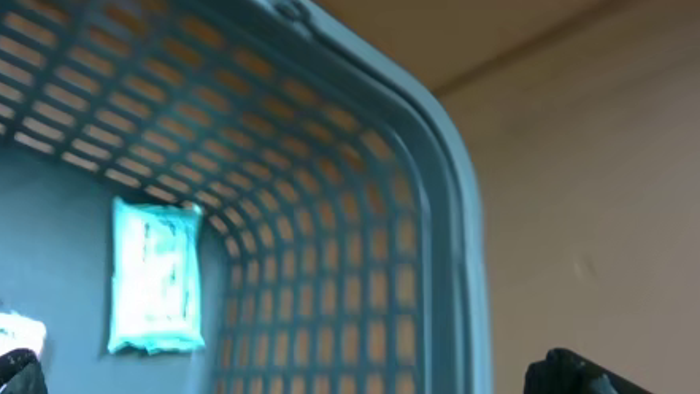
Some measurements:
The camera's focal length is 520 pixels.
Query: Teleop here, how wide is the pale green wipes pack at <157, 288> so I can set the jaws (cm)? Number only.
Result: 6.9
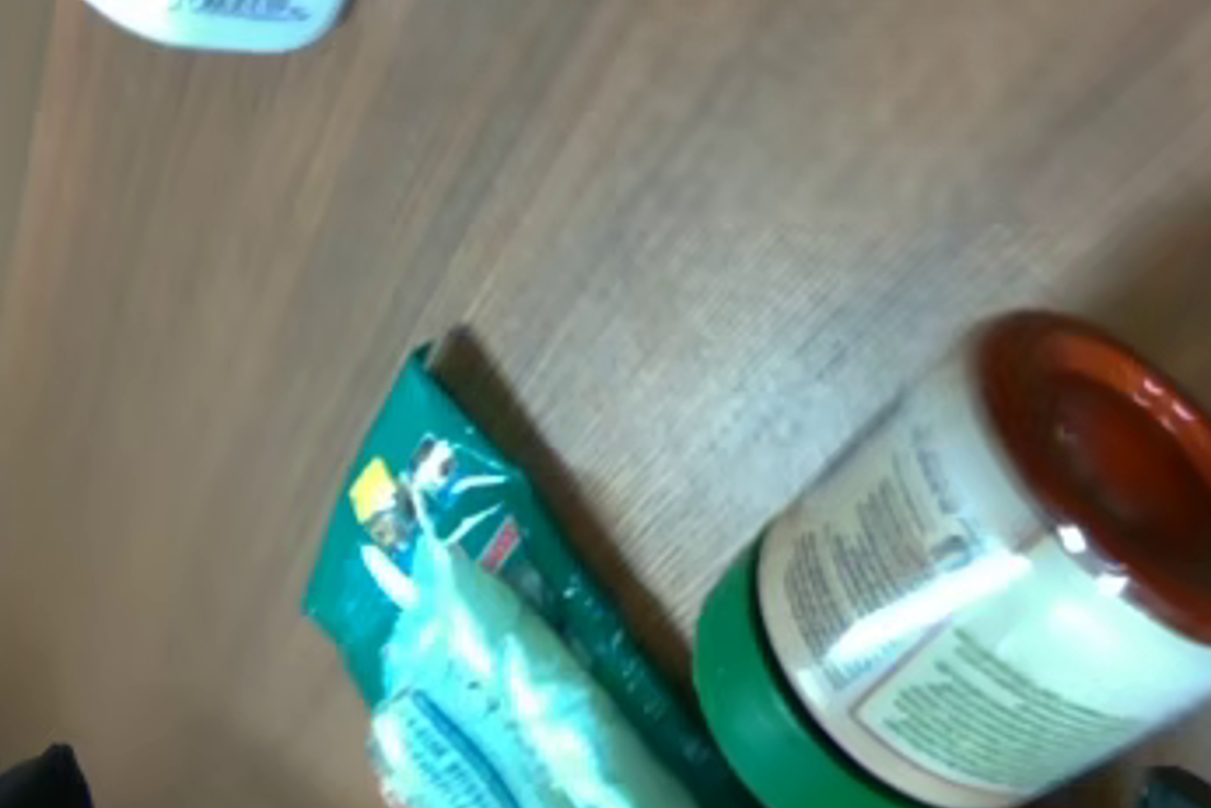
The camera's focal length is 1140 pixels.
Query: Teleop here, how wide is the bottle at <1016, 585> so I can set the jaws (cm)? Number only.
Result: 5.9
